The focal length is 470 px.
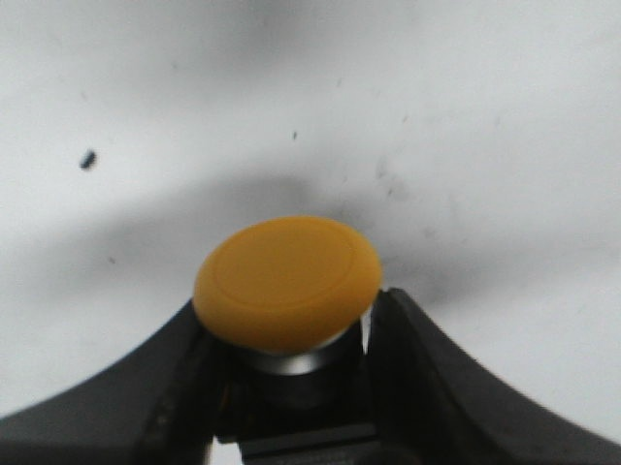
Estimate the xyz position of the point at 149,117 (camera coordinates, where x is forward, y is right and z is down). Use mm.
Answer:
(137, -46, -27)

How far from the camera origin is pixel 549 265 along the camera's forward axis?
0.166m

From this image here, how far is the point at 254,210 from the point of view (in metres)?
0.149

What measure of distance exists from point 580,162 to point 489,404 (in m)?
0.115

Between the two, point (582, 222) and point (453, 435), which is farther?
point (582, 222)

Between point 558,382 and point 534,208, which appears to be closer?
point 534,208

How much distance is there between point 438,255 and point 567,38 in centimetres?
7.6

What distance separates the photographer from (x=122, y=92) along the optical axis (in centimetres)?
13.4

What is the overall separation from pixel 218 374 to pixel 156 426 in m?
0.037

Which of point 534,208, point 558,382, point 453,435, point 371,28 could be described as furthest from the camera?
point 558,382

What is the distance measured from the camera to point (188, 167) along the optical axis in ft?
0.468

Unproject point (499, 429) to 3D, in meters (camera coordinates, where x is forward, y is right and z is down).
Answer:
(0.063, 0.025, 0.029)

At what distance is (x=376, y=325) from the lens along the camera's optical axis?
10.7 centimetres

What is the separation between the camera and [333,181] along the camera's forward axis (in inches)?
5.86

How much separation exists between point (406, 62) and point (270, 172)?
5.2 centimetres

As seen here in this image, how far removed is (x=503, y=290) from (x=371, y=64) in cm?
9.1

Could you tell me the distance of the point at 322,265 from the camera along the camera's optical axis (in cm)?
9.7

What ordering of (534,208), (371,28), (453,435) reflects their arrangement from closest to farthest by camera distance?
(453,435), (371,28), (534,208)

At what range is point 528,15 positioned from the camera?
139 mm

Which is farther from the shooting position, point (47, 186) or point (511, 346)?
point (511, 346)

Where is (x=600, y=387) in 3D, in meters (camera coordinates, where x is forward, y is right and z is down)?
(0.183, 0.110, 0.067)

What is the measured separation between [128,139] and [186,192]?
0.022 m

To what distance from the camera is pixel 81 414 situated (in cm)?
6.3
